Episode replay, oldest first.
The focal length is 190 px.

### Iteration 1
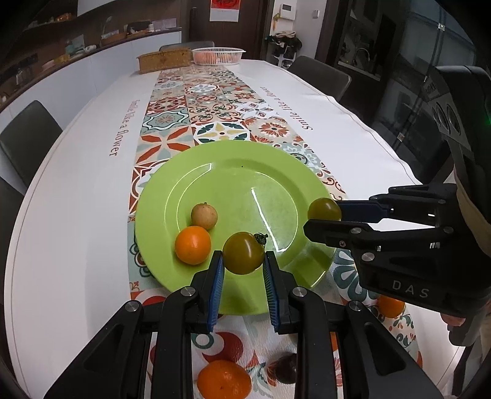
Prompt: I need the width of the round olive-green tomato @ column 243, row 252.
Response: about 2.6 cm


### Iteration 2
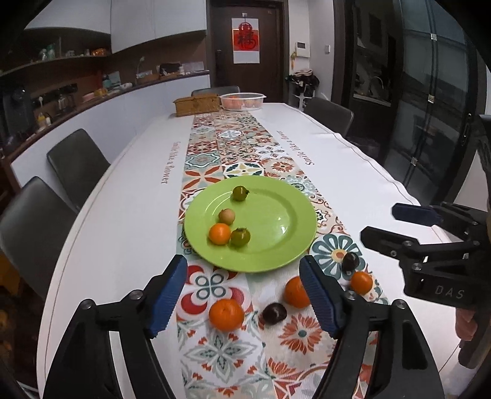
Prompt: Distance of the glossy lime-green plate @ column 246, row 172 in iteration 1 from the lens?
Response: about 24.1 cm

